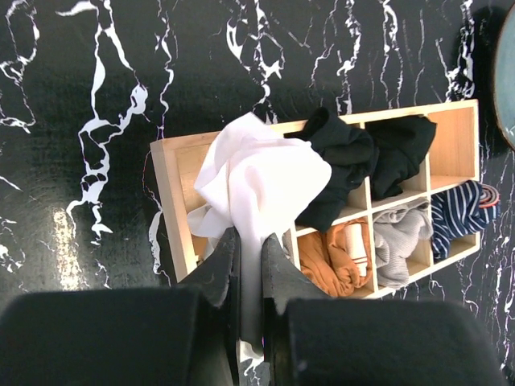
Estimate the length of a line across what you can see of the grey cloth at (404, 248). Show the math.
Actual size ≈ 7.0 cm
Opposite edges: (401, 205), (407, 283)
Size in pixels = √((407 - 401)² + (283 - 205)²) = 78 px
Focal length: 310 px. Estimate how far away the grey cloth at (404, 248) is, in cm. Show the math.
Depth = focal length × actual size / size in pixels = 310 × 7.0 / 78 = 27.8 cm
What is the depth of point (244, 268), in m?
0.122
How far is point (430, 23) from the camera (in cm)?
34.2
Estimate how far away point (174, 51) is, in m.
0.228
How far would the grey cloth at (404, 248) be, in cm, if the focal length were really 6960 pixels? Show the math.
Depth = focal length × actual size / size in pixels = 6960 × 7.0 / 78 = 624.6 cm
